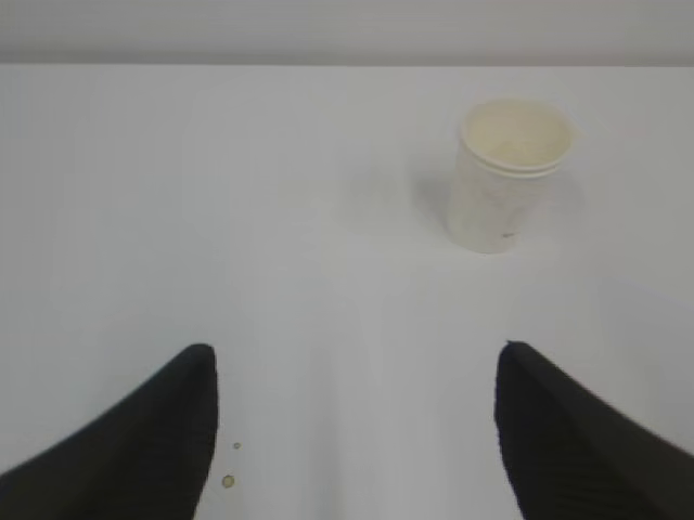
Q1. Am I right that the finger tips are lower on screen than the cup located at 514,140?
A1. Yes

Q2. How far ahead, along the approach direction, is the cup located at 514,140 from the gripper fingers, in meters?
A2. Roughly 0.273 meters

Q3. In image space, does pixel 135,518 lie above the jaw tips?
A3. No

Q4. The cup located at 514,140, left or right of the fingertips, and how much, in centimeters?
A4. Right 11.2 centimeters

